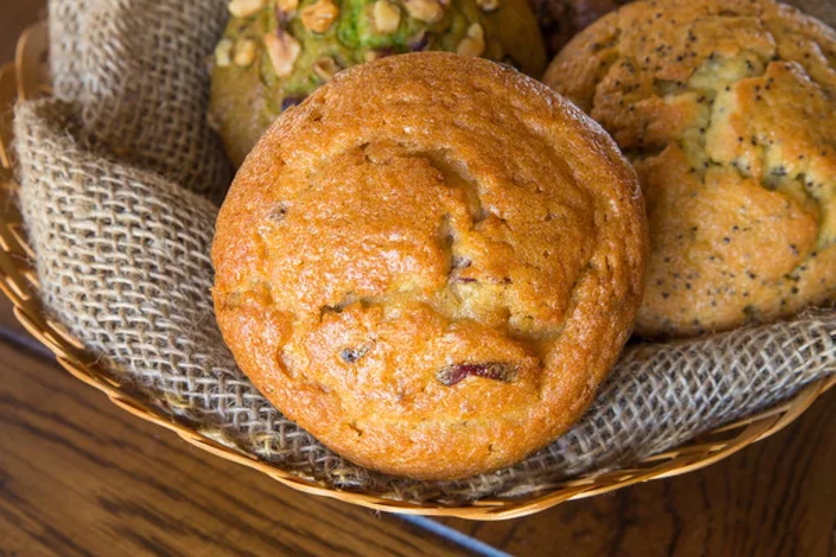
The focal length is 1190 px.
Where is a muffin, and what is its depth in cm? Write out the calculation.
Location: (429, 262)
Edge pixels: (225, 337), (638, 191)
Span in pixels = sqrt((638 - 225)^2 + (337 - 191)^2) = 438 px
True span: about 8.3 cm
Depth = focal length * true span / span in pixels = 1190 * 8.3 / 438 = 22.6 cm
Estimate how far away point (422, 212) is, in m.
0.219
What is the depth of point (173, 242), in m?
0.271
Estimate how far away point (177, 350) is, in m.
0.256
